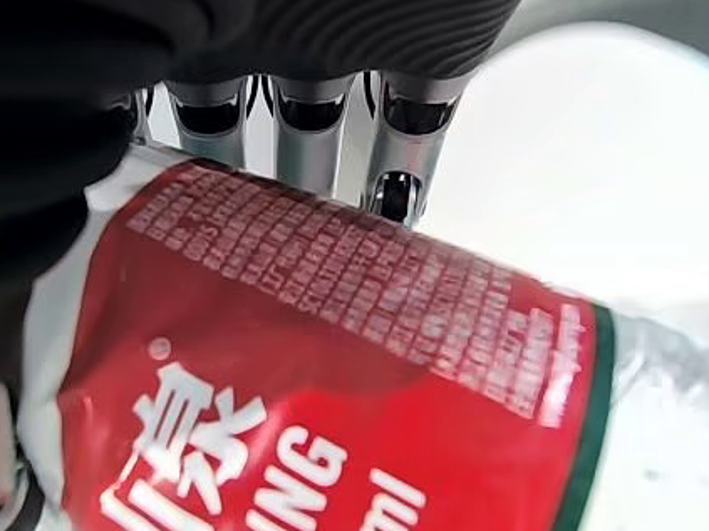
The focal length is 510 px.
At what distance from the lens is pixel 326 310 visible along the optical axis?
0.081m

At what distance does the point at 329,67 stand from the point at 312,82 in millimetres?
20

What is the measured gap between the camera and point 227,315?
7.9 centimetres

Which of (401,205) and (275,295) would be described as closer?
(275,295)

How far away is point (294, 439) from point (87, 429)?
31 mm

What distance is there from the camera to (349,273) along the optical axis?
8.6 cm

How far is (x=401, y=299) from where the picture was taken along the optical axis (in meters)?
0.085

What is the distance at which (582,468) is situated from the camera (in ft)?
0.250

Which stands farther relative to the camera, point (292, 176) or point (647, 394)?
point (292, 176)

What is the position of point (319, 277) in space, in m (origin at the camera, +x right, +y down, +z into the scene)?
(-0.006, 0.002, 0.084)

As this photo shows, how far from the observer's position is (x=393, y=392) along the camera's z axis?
7.7 centimetres

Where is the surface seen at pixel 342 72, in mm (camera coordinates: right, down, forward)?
(-2, -31, 82)

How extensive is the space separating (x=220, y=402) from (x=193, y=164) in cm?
4.6

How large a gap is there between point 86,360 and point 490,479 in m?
0.061

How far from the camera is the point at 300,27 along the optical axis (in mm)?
68

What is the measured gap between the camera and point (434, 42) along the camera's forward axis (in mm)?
77

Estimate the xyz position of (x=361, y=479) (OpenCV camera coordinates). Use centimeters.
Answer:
(0.1, 2.9, 7.2)

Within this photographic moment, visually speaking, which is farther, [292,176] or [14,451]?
[292,176]

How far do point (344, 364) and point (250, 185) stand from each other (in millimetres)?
39

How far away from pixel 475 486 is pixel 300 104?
3.20 inches

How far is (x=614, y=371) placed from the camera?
8.3 cm
